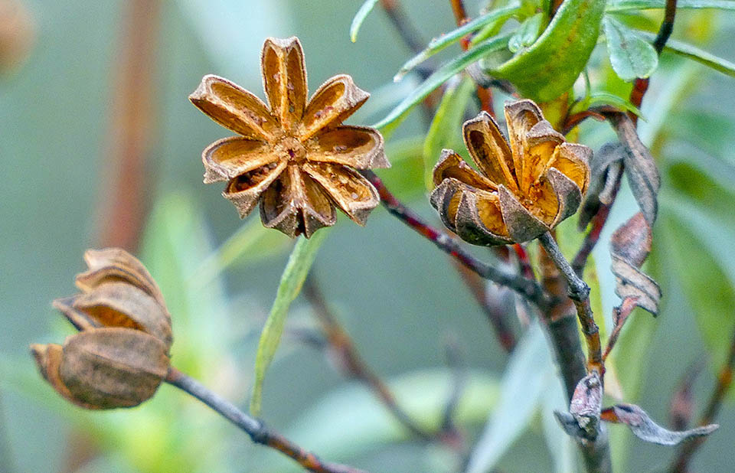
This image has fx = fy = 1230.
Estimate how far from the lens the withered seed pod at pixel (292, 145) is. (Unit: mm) Roughly 94 millimetres from the viewpoint.
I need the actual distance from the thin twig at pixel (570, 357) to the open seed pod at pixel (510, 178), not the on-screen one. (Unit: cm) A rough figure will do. roughly 2 centimetres
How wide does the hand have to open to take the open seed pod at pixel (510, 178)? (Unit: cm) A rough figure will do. Approximately 1 centimetre.
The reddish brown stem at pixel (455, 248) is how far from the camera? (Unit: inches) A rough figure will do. Approximately 4 inches.
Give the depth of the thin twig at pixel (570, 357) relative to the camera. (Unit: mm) It's about 100 millimetres away.
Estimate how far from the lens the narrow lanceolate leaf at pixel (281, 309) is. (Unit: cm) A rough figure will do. It's about 11 centimetres away.
